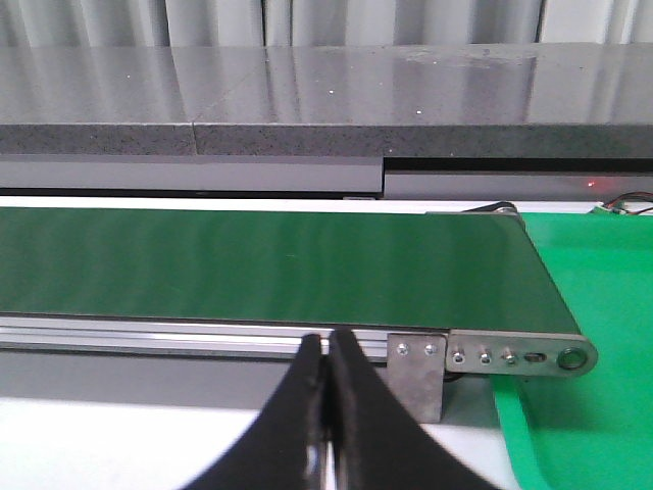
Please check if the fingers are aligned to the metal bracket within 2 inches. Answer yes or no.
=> no
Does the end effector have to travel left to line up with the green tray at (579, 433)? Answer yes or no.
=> no
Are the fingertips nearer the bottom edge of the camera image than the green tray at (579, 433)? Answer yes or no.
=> No.
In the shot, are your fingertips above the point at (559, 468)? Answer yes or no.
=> Yes.
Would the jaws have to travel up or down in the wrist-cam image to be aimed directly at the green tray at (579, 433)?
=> Down, in its own frame.
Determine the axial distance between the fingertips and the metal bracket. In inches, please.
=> Around 5.5 inches forward.
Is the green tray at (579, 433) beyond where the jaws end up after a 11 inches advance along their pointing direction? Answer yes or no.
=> no
